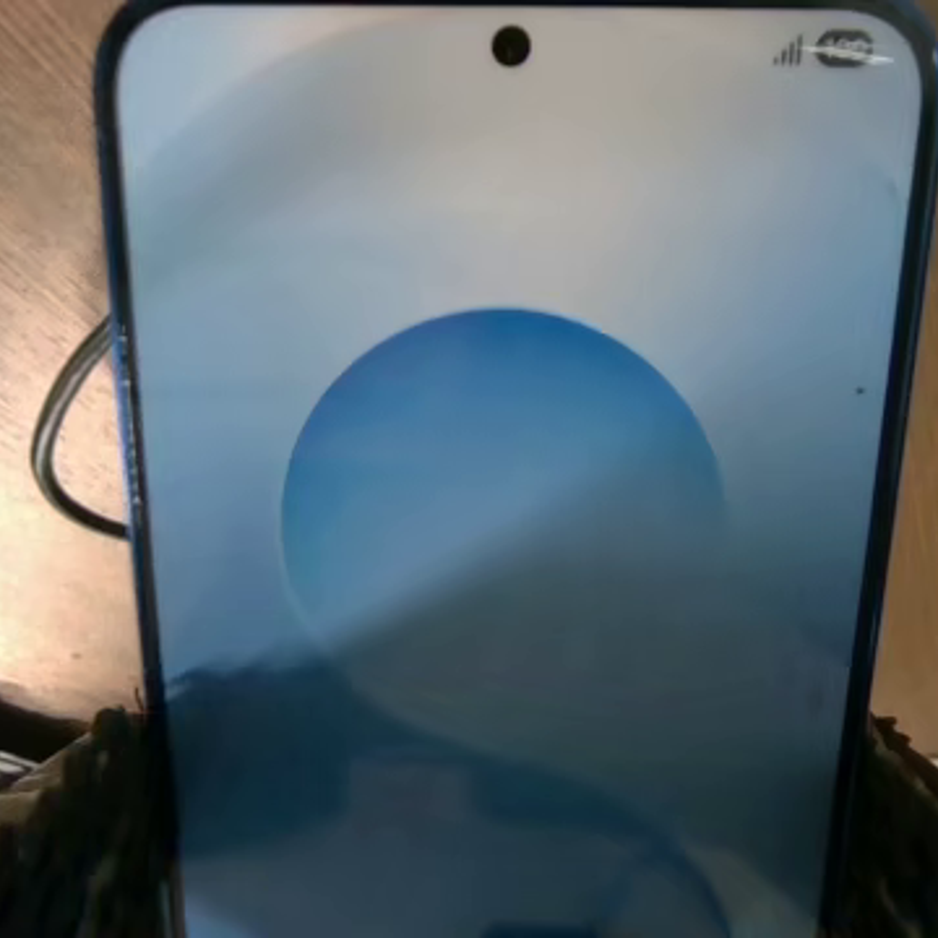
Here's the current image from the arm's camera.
Fingertips to the phone near 519,525, what's the distance? Answer in cm. Round it. Format: JSON
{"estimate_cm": 3}

